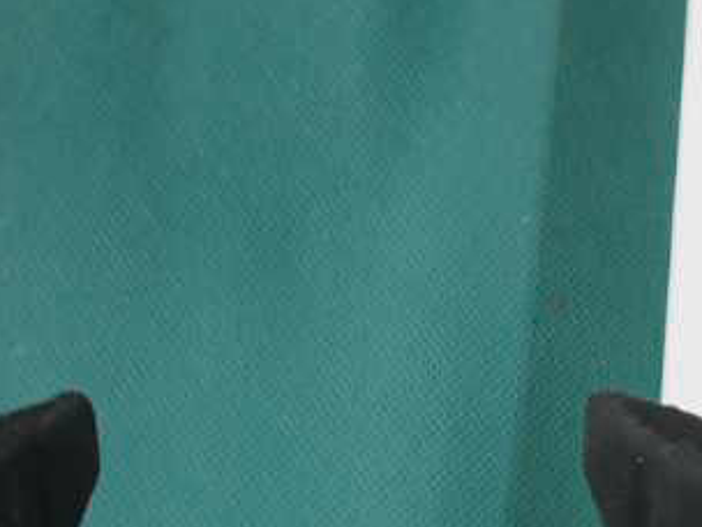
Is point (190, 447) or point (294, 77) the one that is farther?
point (294, 77)

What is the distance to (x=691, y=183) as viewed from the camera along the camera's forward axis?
24.3cm

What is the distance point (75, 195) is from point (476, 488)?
0.088 meters

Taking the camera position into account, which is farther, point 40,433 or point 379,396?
point 379,396

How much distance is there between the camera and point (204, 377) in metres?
0.261

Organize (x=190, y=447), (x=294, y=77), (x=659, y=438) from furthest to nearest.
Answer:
(x=294, y=77) > (x=190, y=447) > (x=659, y=438)

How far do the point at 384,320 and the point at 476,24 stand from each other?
0.203 feet

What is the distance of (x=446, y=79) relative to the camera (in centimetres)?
28.6

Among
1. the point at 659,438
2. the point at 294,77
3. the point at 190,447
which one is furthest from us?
the point at 294,77

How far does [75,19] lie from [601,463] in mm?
160

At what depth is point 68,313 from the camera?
0.260 m

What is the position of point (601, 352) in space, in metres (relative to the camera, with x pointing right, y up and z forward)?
(0.046, -0.016, 0.275)

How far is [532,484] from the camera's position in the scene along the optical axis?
266mm

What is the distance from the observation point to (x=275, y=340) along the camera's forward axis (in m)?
0.265

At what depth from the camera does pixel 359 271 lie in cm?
27.2

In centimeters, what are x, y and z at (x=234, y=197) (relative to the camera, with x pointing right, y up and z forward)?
(-2.1, 1.2, 27.2)

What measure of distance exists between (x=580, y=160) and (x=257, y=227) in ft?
0.208

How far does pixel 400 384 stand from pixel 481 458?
19 millimetres

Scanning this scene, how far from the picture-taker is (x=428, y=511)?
0.856ft

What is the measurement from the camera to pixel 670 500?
127mm

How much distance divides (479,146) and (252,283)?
0.167ft

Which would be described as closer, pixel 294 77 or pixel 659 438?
pixel 659 438

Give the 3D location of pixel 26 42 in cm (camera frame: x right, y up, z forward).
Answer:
(-5.8, 4.0, 27.4)
